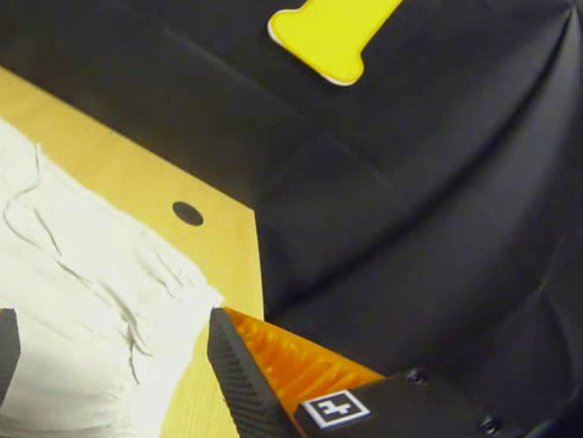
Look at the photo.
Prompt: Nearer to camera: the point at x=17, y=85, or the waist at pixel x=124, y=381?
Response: The waist at pixel x=124, y=381

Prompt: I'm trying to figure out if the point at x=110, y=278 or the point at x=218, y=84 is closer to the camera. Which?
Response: The point at x=110, y=278

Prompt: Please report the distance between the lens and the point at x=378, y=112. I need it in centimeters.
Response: About 61.4 centimeters

